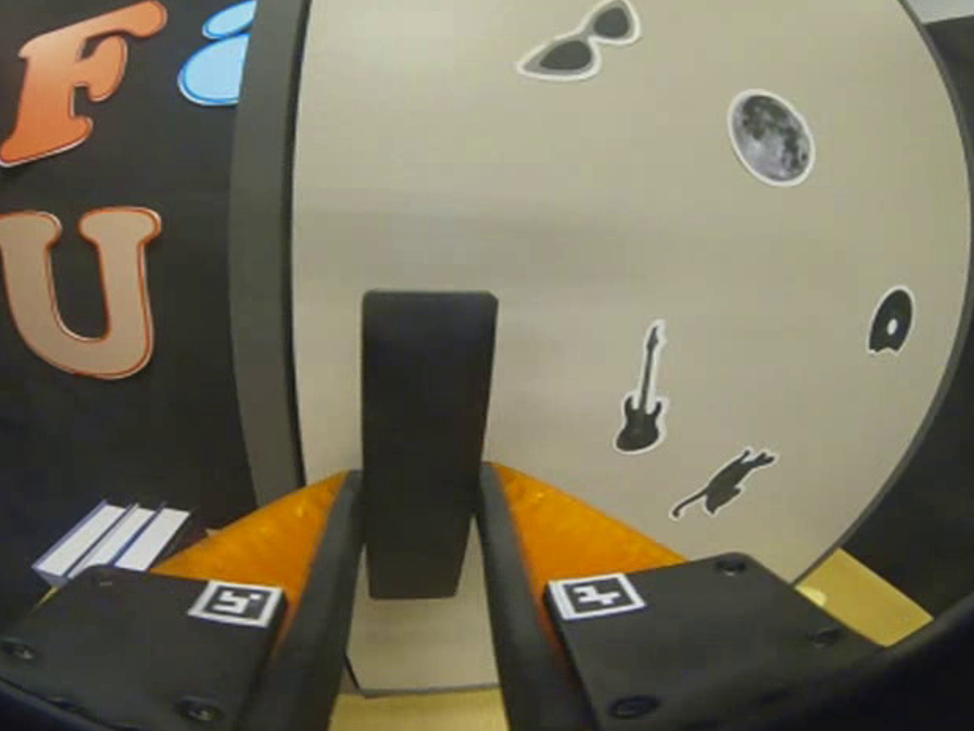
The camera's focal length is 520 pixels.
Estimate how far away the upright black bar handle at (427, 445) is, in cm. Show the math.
Physical size ≈ 3.3 cm
Edge pixels: (360, 444), (482, 447)
Size in the image = √((482 - 360)² + (447 - 444)²) = 122 px
Depth = focal length · physical size / size in the image = 520 · 3.3 / 122 = 14.1 cm
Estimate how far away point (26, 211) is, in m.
0.624
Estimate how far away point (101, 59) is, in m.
0.615
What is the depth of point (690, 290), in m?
0.187
